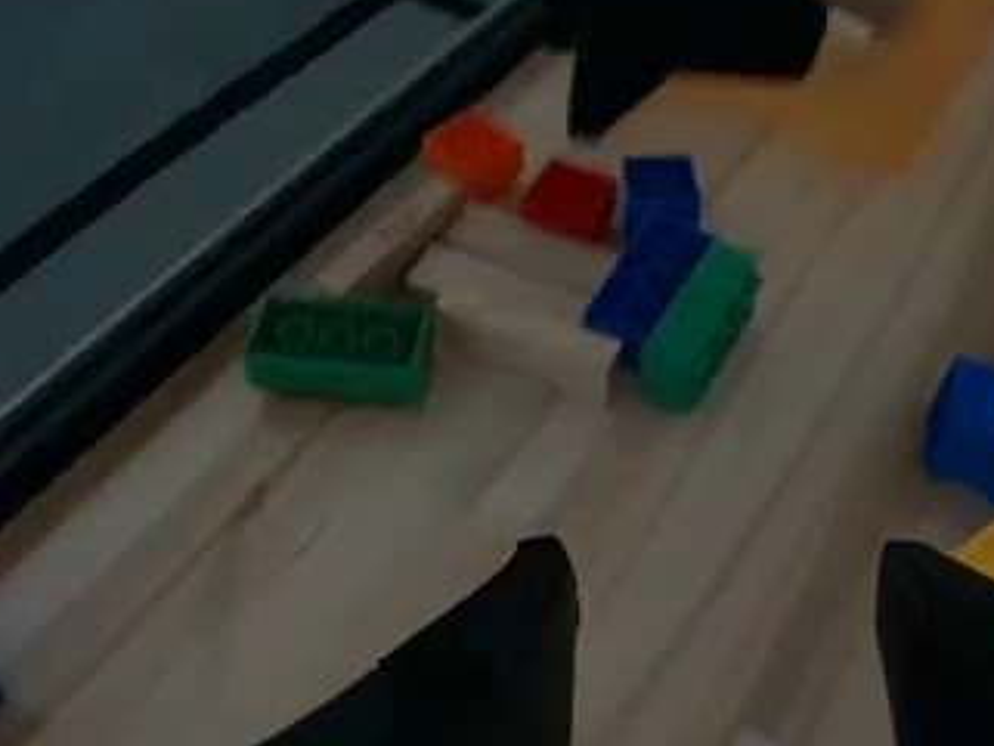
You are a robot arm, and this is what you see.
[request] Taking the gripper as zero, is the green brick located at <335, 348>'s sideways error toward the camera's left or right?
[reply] left
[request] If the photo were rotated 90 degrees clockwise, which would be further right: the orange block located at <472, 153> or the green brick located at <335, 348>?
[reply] the orange block
